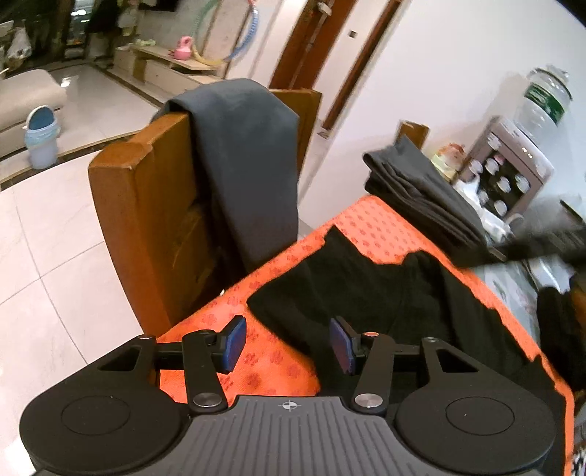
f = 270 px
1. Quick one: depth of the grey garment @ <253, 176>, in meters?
Its depth is about 0.283 m.
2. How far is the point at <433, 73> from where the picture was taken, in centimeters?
Depth: 84.4 cm.
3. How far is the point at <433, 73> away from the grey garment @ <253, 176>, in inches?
About 42.9 in apart.
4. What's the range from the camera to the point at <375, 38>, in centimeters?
I'd say 229.9 cm.
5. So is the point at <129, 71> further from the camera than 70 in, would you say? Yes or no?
Yes
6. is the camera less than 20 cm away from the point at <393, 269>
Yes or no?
No
